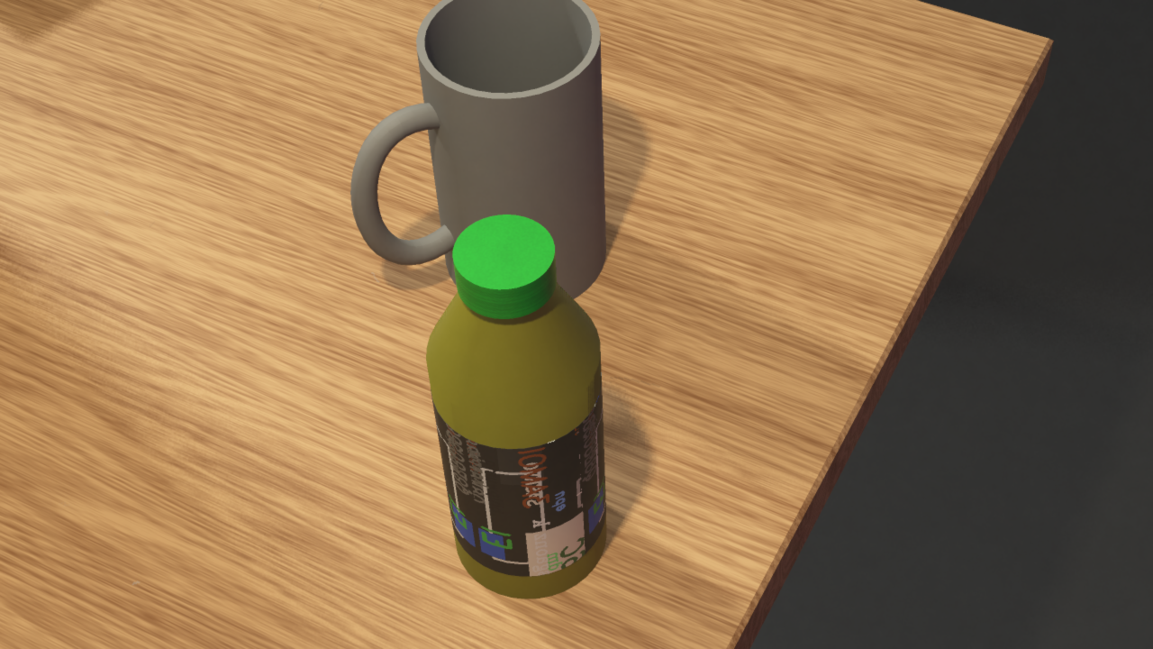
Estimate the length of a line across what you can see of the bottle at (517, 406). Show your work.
Physical size: about 5.3 cm
Opposite edges: (434, 410), (602, 403)
Apparent size = sqrt((602 - 434)^2 + (410 - 403)^2) = 168 px
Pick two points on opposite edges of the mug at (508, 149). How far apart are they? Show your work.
Physical size: about 9.2 cm
Opposite edges: (359, 149), (603, 149)
Apparent size = 603 - 359 = 244 px
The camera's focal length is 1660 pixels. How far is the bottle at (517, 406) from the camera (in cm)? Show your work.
Distance = focal length * physical size / apparent size = 1660 * 5.3 / 168 = 52.4 cm
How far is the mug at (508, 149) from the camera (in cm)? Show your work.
Distance = focal length * physical size / apparent size = 1660 * 9.2 / 244 = 62.6 cm
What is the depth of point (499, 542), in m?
0.56
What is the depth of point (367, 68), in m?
0.77
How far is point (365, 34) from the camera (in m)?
0.78
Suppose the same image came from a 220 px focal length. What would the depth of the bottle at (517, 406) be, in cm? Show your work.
Distance = focal length * physical size / apparent size = 220 * 5.3 / 168 = 6.9 cm
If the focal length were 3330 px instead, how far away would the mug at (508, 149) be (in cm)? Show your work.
Distance = focal length * physical size / apparent size = 3330 * 9.2 / 244 = 125.6 cm
